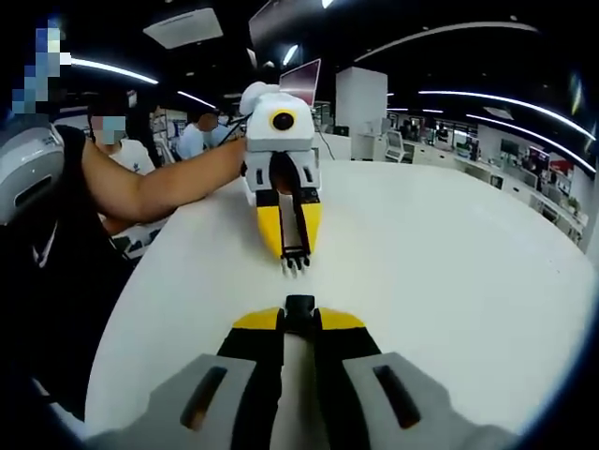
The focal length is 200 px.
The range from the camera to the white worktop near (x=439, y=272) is 17 cm.
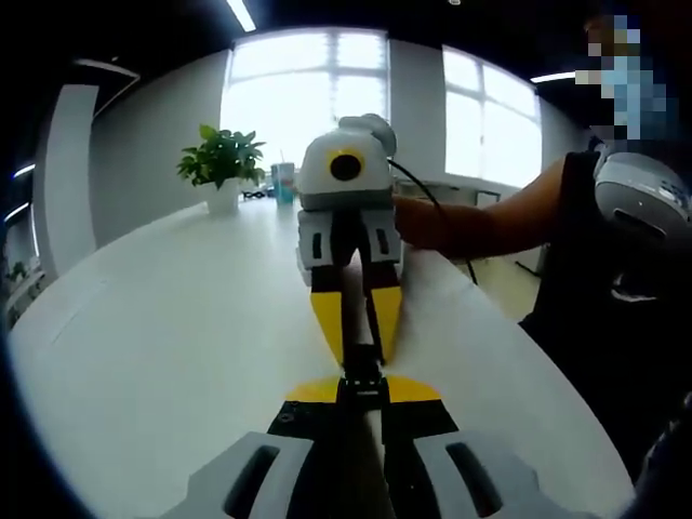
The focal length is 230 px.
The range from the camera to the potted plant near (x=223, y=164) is 65 cm.
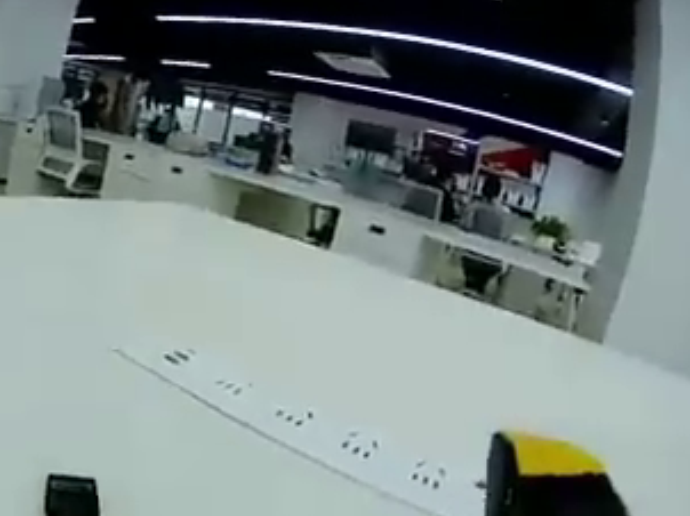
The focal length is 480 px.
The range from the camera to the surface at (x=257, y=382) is 31 cm.
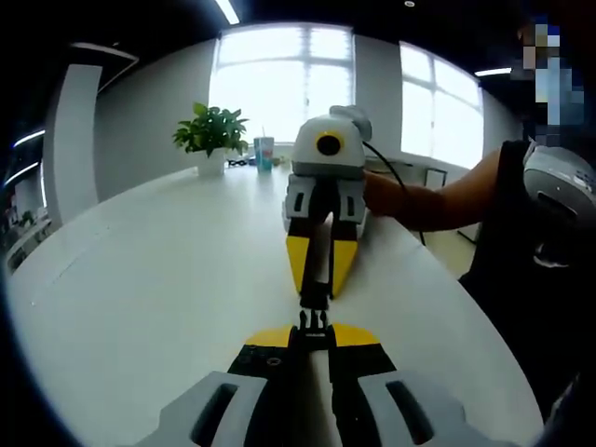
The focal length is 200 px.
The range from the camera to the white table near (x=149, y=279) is 16 cm.
